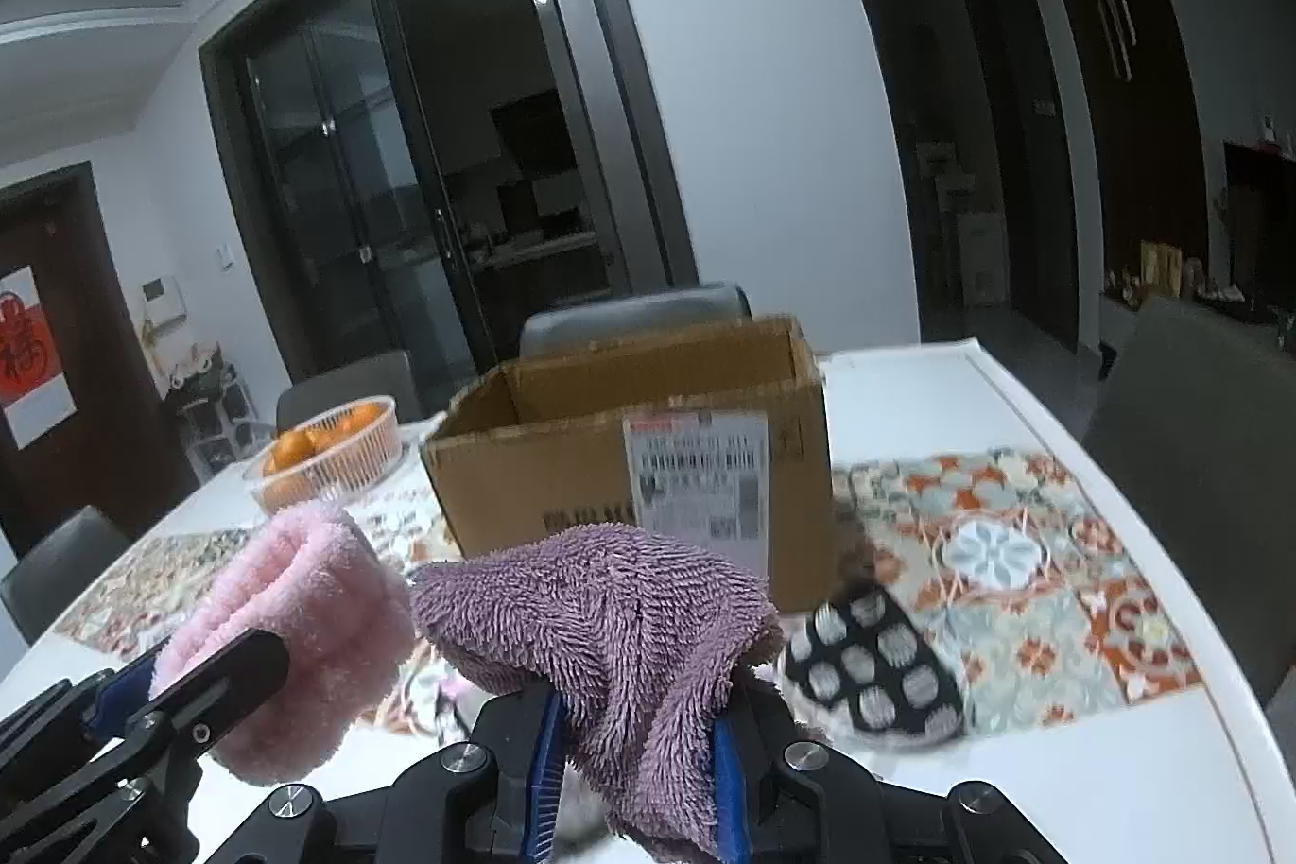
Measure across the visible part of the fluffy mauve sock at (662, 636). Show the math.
True size ≈ 4.5 cm
Edge pixels: (569, 729), (735, 565)
Size in pixels = sqrt((735 - 569)^2 + (729 - 565)^2) = 233 px
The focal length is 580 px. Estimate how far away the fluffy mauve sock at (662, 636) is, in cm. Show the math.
Depth = focal length * true size / size in pixels = 580 * 4.5 / 233 = 11.2 cm
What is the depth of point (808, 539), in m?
0.315
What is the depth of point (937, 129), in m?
2.829
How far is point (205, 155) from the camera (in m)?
1.480
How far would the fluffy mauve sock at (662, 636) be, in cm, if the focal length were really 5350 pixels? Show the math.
Depth = focal length * true size / size in pixels = 5350 * 4.5 / 233 = 103.3 cm
